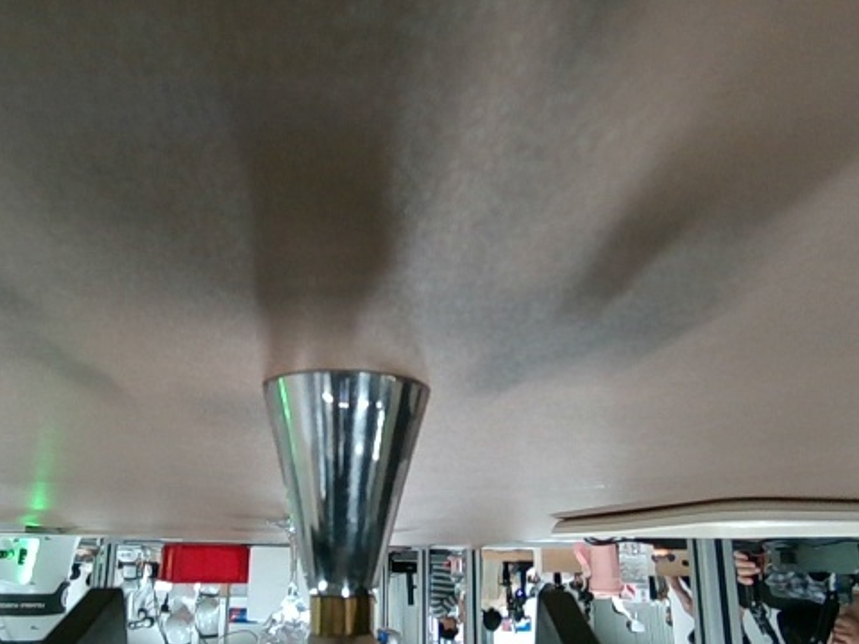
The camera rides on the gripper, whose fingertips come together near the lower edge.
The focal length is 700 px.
By how much, and which way, is the cup at pixel 344,451 off to the side of the gripper? Use a full sentence.
With respect to the gripper tips, the lateral displacement of the cup at pixel 344,451 is 0.004 m right.

In the wrist-mounted camera's frame, is an up or a down shift needed to point at the cup at pixel 344,451? Use a full sentence.
To be aimed dead at the cup at pixel 344,451, I should move in my camera view up.

